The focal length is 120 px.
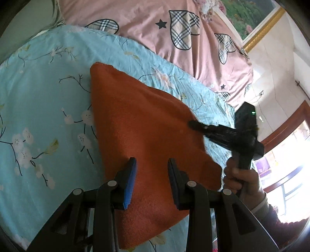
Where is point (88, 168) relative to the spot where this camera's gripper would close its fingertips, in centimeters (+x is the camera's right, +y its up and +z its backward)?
(-9.3, -2.2, -2.0)

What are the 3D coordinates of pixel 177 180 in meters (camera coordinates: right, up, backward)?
(0.019, -0.039, -0.086)

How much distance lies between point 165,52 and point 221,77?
0.433 m

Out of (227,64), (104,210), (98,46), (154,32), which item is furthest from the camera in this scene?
(227,64)

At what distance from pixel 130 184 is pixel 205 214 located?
0.191ft

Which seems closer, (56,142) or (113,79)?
(56,142)

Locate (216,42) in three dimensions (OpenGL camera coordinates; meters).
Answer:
(0.354, 0.489, -0.462)

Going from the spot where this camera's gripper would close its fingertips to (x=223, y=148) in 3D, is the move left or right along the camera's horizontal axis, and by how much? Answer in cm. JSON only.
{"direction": "right", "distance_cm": 29.3}

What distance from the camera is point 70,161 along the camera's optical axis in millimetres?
138

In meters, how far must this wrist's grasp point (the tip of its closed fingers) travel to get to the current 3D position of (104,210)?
0.084

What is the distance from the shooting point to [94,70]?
0.677 ft

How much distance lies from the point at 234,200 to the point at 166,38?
574 millimetres

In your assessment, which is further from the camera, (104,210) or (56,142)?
(56,142)

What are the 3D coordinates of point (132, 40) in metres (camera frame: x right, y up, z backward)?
(-0.088, 0.381, -0.402)

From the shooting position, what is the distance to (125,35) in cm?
38.2

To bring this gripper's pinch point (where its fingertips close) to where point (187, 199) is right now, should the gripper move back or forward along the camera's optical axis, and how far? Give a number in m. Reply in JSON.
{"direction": "back", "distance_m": 0.063}

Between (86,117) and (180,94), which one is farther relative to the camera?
(180,94)

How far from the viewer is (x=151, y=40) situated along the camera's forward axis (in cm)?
42.0

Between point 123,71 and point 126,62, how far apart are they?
0.060m

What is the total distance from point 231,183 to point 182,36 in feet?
1.881

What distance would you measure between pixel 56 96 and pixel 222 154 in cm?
53.2

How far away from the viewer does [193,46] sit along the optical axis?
0.456m

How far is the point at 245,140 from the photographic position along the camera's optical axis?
13.1cm

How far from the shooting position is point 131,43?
0.399 meters

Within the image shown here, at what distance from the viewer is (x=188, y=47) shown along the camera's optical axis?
46.1cm

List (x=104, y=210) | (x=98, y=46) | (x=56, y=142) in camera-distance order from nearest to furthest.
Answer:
(x=104, y=210), (x=56, y=142), (x=98, y=46)

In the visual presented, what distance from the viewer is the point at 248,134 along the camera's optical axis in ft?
0.442
